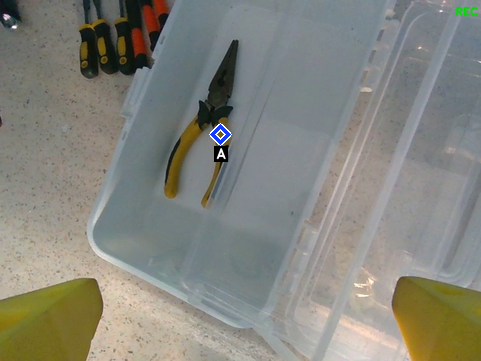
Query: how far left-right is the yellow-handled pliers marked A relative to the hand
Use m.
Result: 0.022 to the left
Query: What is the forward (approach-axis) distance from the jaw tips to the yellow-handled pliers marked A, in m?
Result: 0.195
